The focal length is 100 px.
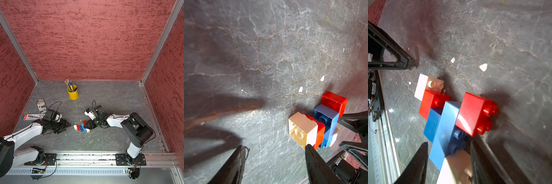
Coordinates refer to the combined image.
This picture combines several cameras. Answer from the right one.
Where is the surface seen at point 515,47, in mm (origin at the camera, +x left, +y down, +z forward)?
(-53, -41, 108)

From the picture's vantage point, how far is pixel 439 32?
0.172 meters

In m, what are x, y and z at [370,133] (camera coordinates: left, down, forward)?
(0.297, 0.129, 0.309)

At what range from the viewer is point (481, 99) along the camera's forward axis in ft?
0.290

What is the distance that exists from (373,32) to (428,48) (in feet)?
0.286

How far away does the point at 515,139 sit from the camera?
0.101 m

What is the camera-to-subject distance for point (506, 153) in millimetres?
103

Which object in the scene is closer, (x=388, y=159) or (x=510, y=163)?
(x=510, y=163)

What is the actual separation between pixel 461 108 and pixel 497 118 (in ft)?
0.130

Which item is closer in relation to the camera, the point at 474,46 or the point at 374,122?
the point at 474,46

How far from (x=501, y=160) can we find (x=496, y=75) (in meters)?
0.078

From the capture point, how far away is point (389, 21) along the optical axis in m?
0.322

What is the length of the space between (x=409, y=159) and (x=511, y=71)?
21.1 centimetres

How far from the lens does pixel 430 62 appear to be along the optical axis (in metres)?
0.179

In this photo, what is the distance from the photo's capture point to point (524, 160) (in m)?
0.096

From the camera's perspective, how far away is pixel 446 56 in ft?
0.519
